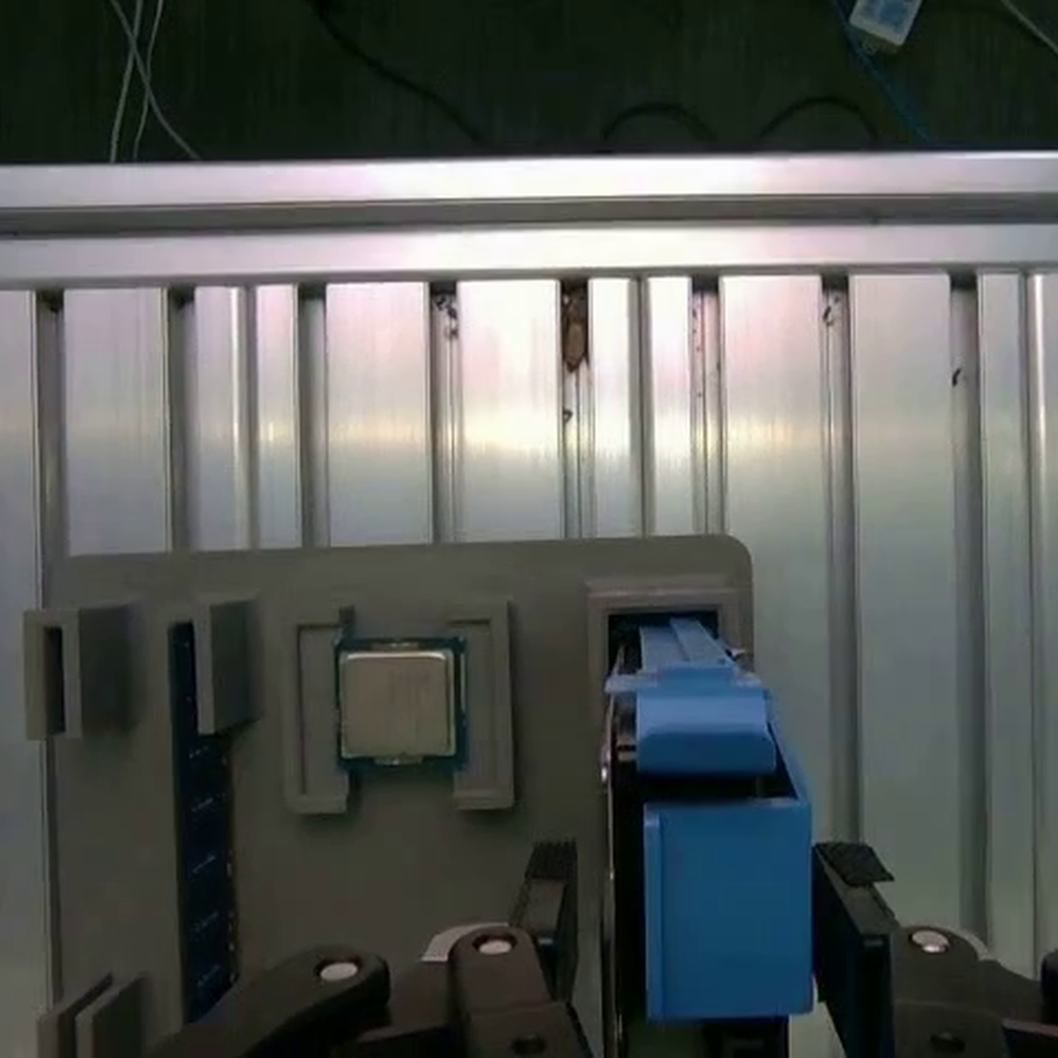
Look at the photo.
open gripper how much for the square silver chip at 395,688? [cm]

roughly 3.2 cm

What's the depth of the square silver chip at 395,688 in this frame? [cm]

Roughly 24.4 cm.

